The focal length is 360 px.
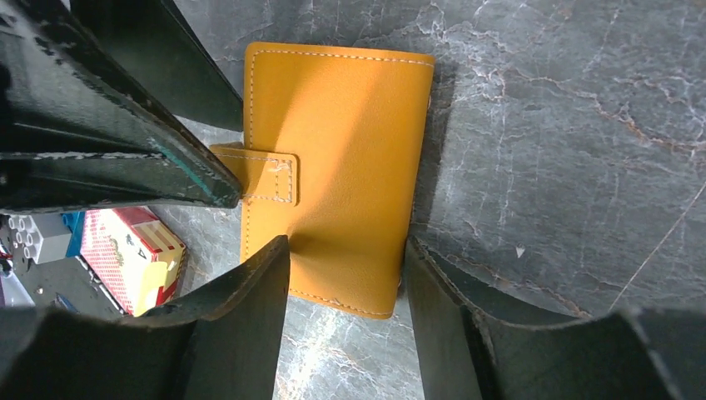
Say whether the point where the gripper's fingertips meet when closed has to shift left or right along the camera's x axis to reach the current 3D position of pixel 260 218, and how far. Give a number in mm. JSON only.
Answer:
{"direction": "left", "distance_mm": 38}

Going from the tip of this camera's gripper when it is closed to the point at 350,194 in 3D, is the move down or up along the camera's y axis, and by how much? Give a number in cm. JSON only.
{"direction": "up", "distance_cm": 1.9}

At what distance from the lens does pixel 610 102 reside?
0.112 meters

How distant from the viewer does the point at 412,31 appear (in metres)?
0.141

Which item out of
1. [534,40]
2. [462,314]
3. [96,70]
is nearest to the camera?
[462,314]

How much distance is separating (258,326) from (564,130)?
114 mm

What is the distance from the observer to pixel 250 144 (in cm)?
14.9

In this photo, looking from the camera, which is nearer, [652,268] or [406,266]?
[652,268]

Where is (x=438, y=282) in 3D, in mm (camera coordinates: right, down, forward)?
(23, 21, 96)

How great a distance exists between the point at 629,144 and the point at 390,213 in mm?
79

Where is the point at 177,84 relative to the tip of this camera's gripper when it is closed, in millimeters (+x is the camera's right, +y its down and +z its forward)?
(-80, -71, 18)

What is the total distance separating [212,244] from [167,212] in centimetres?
4.8

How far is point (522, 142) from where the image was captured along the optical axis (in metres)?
0.126

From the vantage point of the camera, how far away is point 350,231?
0.469 feet

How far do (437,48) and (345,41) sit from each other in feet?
0.140

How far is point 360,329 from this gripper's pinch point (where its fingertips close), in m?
0.052

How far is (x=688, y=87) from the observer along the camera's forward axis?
10.2 centimetres

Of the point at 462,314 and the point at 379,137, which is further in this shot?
the point at 379,137

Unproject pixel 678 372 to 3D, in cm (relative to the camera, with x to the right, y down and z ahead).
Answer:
(2.8, 1.5, 3.1)

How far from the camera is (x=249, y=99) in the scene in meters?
0.145

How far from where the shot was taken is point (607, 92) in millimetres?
112

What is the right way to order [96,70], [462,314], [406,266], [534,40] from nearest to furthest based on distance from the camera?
1. [462,314]
2. [96,70]
3. [534,40]
4. [406,266]

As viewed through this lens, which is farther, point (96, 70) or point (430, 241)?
point (430, 241)

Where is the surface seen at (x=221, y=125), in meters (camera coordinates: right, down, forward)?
(-0.068, -0.039, 0.187)

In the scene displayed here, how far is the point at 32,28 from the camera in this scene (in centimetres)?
8.4

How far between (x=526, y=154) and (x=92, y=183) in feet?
0.509
